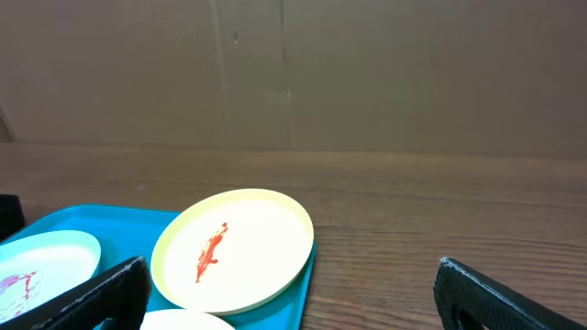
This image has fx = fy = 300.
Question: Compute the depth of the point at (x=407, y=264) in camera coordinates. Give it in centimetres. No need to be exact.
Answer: That's 35 cm.

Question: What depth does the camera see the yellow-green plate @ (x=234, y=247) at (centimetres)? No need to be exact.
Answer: Around 37 cm.

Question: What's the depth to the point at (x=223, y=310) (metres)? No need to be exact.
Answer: About 0.28 m.

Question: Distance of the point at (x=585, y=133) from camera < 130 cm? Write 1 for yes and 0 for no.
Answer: 1

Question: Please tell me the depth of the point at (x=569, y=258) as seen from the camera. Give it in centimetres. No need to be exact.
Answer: Maybe 34 cm.

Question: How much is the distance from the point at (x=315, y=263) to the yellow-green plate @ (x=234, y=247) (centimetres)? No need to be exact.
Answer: Roughly 10 cm.

